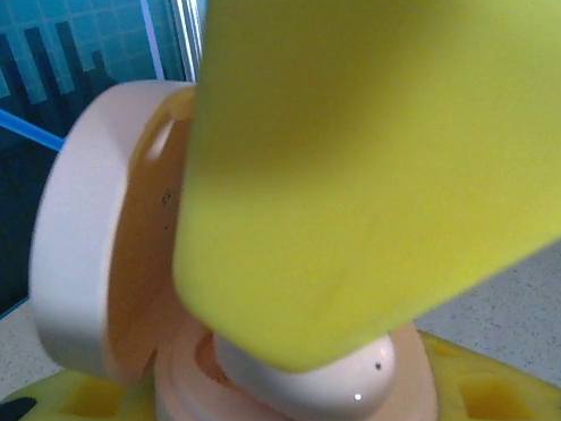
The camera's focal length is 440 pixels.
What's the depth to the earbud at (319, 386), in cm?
Maybe 4.6 centimetres.
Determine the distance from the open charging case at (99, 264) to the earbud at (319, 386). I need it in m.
Just about 0.025 metres.
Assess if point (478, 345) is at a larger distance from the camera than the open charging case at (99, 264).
yes
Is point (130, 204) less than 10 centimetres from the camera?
yes
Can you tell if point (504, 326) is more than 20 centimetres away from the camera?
yes
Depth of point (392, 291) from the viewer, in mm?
Around 32 millimetres.
